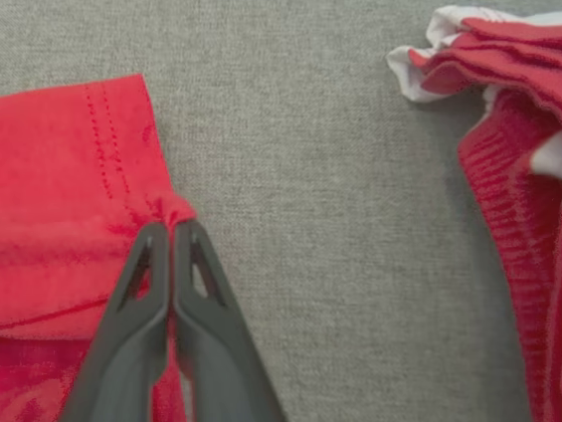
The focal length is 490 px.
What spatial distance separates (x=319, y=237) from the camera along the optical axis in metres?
0.15

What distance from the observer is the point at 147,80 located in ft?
0.55

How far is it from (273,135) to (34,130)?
0.08 metres

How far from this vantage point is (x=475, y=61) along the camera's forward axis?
13.9 centimetres

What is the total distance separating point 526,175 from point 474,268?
1.59 inches

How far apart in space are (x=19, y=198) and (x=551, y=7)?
0.21m

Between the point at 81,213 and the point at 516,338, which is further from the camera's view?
the point at 516,338

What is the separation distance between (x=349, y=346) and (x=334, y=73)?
0.09 m

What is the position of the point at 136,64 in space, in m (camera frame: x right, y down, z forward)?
(-0.051, -0.054, 0.171)

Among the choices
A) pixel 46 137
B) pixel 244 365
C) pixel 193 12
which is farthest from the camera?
pixel 193 12

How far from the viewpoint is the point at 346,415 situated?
135 millimetres

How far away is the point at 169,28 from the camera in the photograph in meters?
0.18

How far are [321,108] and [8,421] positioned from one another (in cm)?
13.4

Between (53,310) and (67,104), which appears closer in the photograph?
(53,310)

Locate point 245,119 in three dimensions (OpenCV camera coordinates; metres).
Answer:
(-0.012, -0.031, 0.167)

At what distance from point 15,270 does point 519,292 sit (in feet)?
0.41

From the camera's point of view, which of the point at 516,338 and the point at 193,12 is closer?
the point at 516,338

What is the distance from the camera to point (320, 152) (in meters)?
0.17

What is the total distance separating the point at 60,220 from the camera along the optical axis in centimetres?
12.3

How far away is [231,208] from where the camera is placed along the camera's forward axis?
0.15m

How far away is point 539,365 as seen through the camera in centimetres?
13.4

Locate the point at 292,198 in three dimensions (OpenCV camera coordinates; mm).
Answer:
(3, -4, 157)

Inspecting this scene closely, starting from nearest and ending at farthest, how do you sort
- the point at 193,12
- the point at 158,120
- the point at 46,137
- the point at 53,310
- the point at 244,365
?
the point at 244,365
the point at 53,310
the point at 46,137
the point at 158,120
the point at 193,12
